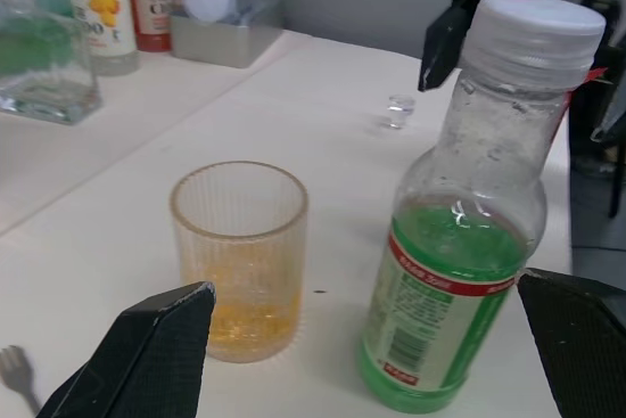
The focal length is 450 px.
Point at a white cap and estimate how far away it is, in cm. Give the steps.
Position in the image: (534, 42)
Edges: (471, 26), (593, 56)
Apparent size = sqrt((593 - 471)^2 + (56 - 26)^2) = 126 px
Physical size: about 3.8 cm
Distance = focal length * physical size / apparent size = 450 * 3.8 / 126 = 13.6 cm
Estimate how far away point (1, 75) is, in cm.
41.6
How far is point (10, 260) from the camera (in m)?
0.306
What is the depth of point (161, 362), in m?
0.071
